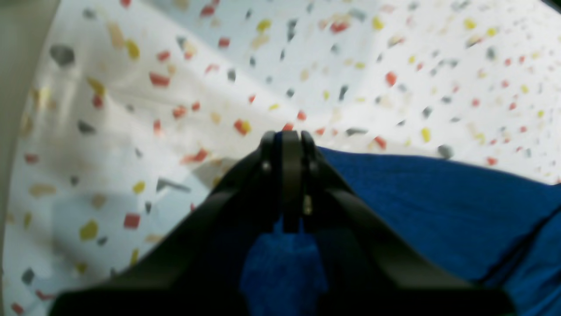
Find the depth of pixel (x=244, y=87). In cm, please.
18.9 cm.
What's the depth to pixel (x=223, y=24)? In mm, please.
189 mm.
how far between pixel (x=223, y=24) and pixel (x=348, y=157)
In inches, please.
5.7 in.
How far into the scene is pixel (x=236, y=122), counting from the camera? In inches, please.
7.3 in.
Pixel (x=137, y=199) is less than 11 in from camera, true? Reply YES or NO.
YES.
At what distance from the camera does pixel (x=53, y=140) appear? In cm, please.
15.6 cm.
